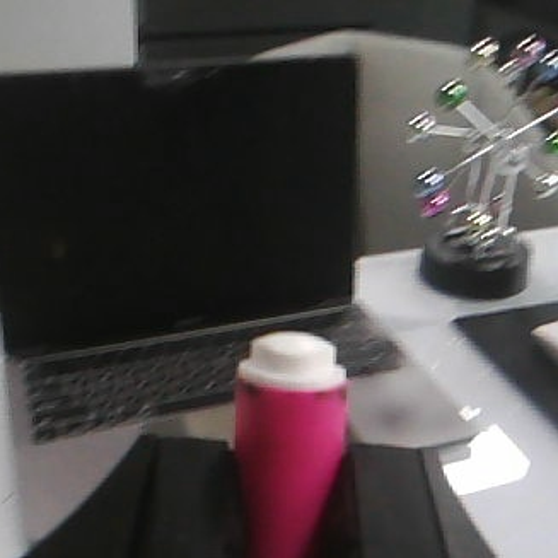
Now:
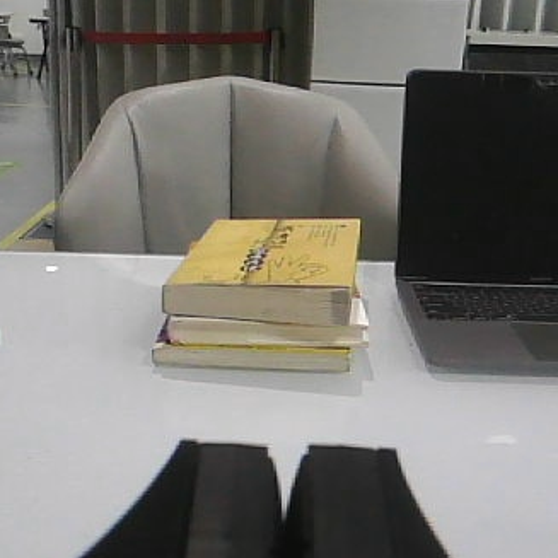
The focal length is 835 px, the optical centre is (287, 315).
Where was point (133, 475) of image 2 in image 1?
out of view
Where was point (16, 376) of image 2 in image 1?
out of view
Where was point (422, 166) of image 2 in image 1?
[7, 213]
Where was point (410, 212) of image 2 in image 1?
[4, 273]
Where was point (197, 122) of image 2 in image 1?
out of view
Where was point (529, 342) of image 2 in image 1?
hidden
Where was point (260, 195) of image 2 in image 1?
out of view
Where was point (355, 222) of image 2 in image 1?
out of view
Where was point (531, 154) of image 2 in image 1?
[149, 179]
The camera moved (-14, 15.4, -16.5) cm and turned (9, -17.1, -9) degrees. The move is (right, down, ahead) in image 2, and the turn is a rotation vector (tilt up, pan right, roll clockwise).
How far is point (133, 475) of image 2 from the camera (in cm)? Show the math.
Match in image 1: out of view, so can't triangulate
Depth ~ 49.7 cm
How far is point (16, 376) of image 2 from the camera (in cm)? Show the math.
Match in image 1: out of view, so can't triangulate
Depth ~ 62.0 cm
